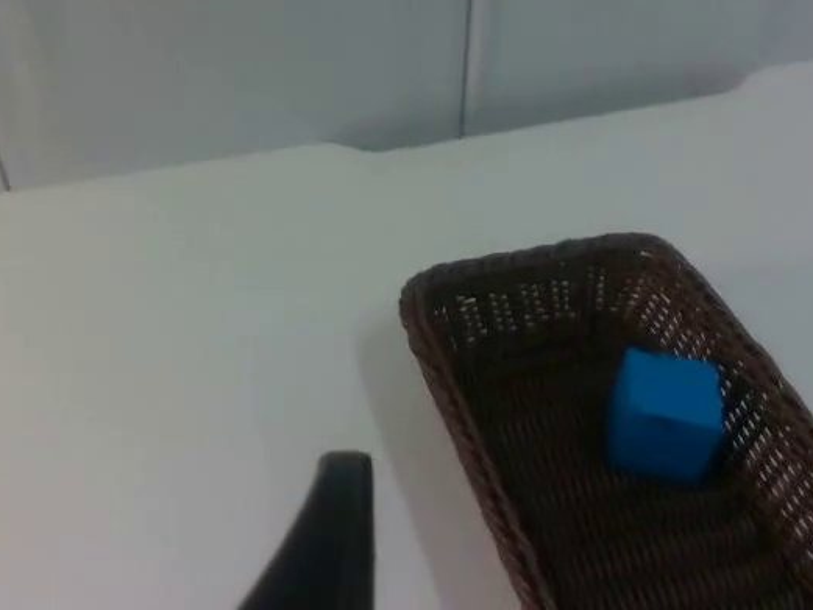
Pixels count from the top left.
Prompt: Hey, how wide's the small blue cube at (665, 411)? Tell me briefly.
Response: roughly 6.3 cm

Prompt: For my depth test, please say which of the small blue cube at (665, 411) and the basket at (518, 336) is the farther object. Tell me briefly.
Response: The basket is further.

